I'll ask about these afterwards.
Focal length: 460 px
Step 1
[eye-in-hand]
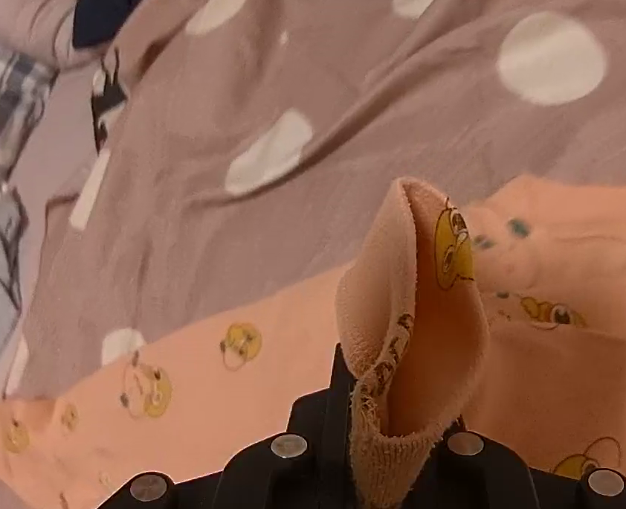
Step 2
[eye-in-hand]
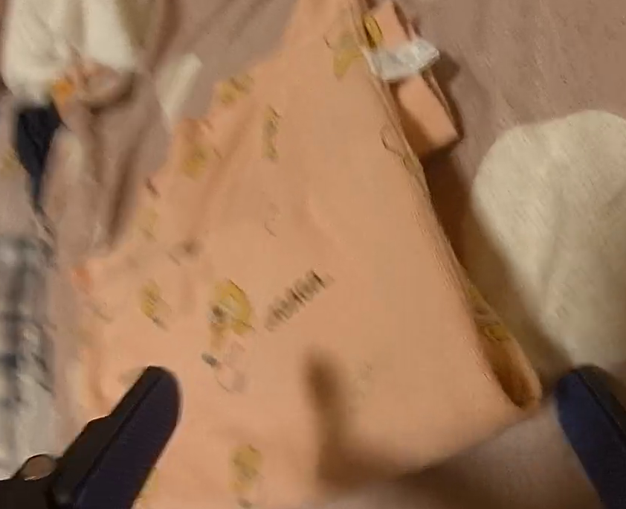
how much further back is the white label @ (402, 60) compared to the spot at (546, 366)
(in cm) 4.3cm
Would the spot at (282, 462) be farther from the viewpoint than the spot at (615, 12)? yes
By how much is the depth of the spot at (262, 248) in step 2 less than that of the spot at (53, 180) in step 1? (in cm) 28.9cm
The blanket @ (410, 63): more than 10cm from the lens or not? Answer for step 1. yes
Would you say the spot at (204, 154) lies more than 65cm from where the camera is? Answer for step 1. no
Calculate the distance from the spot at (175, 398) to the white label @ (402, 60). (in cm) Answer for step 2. 12.3cm
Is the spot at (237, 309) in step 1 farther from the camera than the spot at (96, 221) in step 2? no
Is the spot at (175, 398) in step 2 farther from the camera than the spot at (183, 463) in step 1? no
